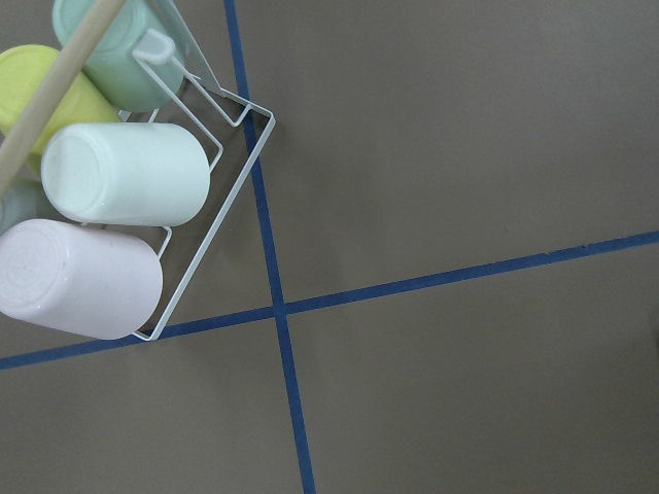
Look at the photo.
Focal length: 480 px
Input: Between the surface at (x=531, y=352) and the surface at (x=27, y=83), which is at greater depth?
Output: the surface at (x=531, y=352)
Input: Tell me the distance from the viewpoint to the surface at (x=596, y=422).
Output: 38.5 cm
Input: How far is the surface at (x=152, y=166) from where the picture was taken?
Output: 29.9 cm
